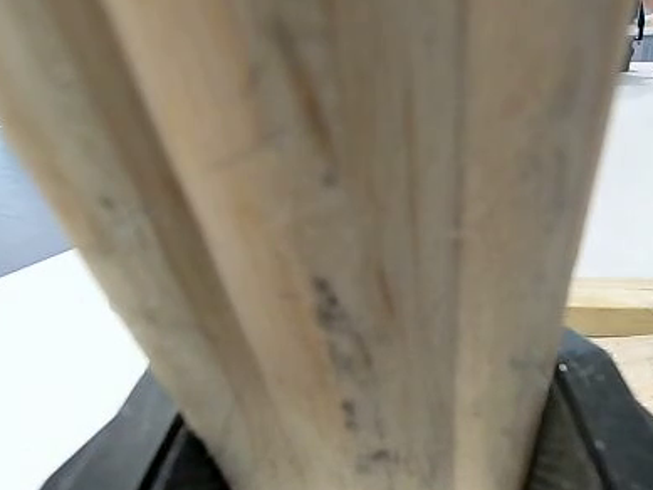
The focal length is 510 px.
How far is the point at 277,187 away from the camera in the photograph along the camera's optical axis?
0.039 m

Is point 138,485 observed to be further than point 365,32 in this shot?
Yes

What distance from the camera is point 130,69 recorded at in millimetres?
37

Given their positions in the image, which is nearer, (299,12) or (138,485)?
(299,12)

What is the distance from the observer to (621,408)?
2.22 inches

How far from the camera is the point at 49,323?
1.034 ft

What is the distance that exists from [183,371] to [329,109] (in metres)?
0.033

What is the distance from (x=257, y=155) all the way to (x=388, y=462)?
40mm

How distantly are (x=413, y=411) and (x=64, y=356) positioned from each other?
10.74 inches

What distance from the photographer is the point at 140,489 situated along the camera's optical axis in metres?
0.057

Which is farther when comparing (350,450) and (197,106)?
(350,450)

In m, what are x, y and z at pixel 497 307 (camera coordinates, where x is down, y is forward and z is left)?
(0.006, 0.049, -0.017)

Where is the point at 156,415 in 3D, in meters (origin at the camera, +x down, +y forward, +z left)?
(0.021, 0.064, 0.021)

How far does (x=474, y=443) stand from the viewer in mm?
57

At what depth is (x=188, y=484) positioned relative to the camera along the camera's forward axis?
0.200 feet

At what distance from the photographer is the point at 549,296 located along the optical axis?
4.9cm

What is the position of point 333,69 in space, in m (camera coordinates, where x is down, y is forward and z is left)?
(-0.011, 0.034, -0.001)

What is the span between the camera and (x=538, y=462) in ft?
0.204

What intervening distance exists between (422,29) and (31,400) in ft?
0.902

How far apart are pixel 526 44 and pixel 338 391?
0.037m

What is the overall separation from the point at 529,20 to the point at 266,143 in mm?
19
